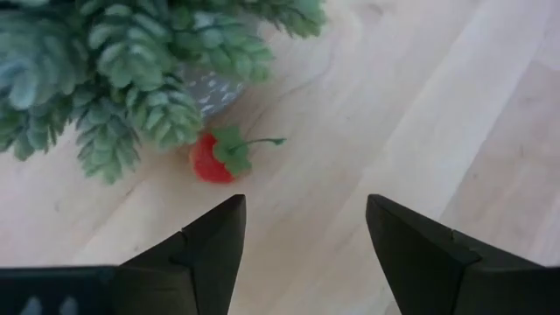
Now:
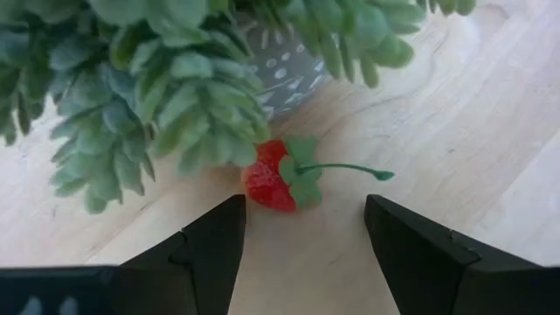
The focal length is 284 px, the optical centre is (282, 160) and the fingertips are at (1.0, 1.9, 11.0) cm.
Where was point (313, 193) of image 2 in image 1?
[244, 166]
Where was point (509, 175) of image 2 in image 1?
[389, 130]
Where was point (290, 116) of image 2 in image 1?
[231, 107]
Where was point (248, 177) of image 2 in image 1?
[194, 164]
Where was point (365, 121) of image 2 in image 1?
[287, 103]
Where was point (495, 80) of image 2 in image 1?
[376, 62]
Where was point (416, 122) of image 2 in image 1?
[324, 99]
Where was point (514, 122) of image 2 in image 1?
[390, 92]
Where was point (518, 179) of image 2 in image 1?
[394, 132]
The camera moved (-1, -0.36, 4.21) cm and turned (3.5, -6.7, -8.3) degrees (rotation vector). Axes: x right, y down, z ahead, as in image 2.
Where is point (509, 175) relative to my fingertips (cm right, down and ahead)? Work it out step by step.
Same point in image 1: (389, 130)
Lens distortion: small
Without the rotation = (389, 130) rotated by (-3.5, 6.7, 8.3) degrees = (431, 165)
Disparity in x = 431 - 509 = -78 px
Pixels from centre = 431 - 282 = 149 px
Depth = (focal length · move right - pixels from centre · move ahead) / disparity = (284 · (-1) - 149 · 4.21) / (-78) = (-284 - 627.29) / (-78) = -911.29 / (-78) = 11.7 cm
Right of the camera = (x - centre x) · depth / focal length = (509 - 282) · 11.7 / 284 = 9.4 cm
Down from the camera = (y - centre y) · depth / focal length = (175 - 160) · 11.7 / 284 = 0.6 cm
Offset = (right, down, depth) - fingertips = (9.4, 0.6, 11.7) - (1.0, 1.9, 11.0) = (8.4, -1.3, 0.7) cm
Would closing now pinch that exact spot? no
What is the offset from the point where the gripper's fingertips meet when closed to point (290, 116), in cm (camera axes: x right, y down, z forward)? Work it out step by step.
Same point in image 1: (231, 107)
Lens distortion: small, but the shift is too small to rely on once the turn is undone
Depth by eye ≈ 12.3 cm
Right of the camera = (x - centre x) · depth / focal length = (290 - 282) · 12.3 / 284 = 0.3 cm
Down from the camera = (y - centre y) · depth / focal length = (116 - 160) · 12.3 / 284 = -1.9 cm
Offset = (right, down, depth) - fingertips = (0.3, -1.9, 12.3) - (1.0, 1.9, 11.0) = (-0.7, -3.8, 1.3) cm
Would closing now pinch that exact spot? no
